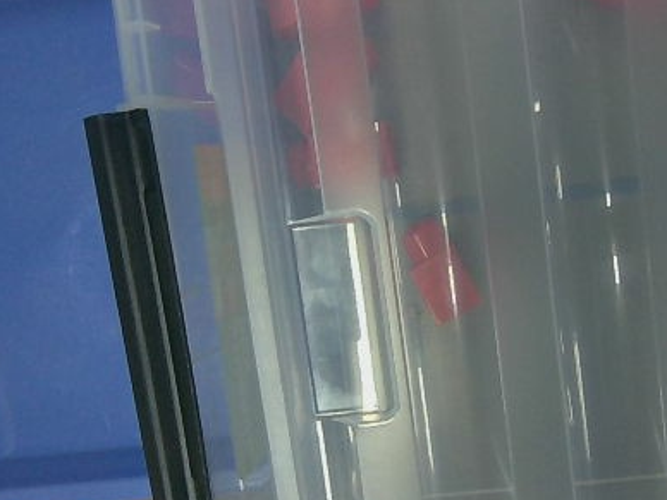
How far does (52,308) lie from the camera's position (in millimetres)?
508

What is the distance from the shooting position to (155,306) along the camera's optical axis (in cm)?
30.8

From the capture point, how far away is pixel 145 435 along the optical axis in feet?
1.039

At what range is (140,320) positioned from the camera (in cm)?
31.0

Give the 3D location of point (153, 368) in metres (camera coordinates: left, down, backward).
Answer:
(0.068, 0.045, -0.311)

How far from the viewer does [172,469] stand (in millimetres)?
313

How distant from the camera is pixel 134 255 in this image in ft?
1.010

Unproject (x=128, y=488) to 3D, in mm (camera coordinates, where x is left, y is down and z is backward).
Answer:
(122, 143, -492)

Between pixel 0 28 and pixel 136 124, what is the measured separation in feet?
0.790

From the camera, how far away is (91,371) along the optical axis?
1.671 feet

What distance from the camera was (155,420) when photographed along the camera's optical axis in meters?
0.314

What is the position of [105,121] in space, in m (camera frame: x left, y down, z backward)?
(0.084, -0.048, -0.305)

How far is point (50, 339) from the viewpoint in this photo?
0.511 m
